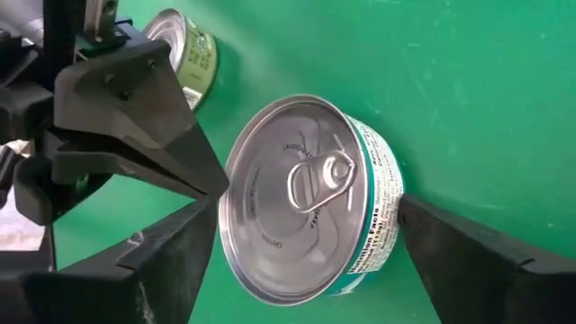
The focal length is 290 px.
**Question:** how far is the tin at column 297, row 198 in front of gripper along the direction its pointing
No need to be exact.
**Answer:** Roughly 0.01 m ahead of the tips.

